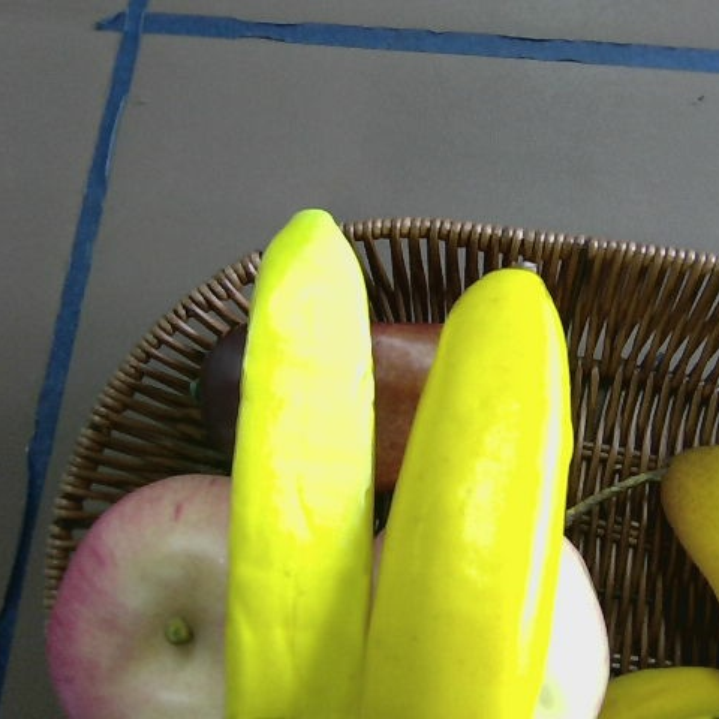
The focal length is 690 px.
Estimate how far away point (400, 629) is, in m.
0.145
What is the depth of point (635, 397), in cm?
24.7
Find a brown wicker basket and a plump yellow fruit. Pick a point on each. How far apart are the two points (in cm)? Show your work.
Brown wicker basket: pixel (700, 348), depth ≈ 24.1 cm
Plump yellow fruit: pixel (460, 629), depth ≈ 14.1 cm
Offset in the image plane ≈ 10.5 cm
Depth offset = 24.1 - 14.1 = 10.0 cm
Total distance = √(offset in the image plane² + depth offset²) = √(10.5² + 10.0²) = 14.5 cm
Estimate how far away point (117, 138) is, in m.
0.296
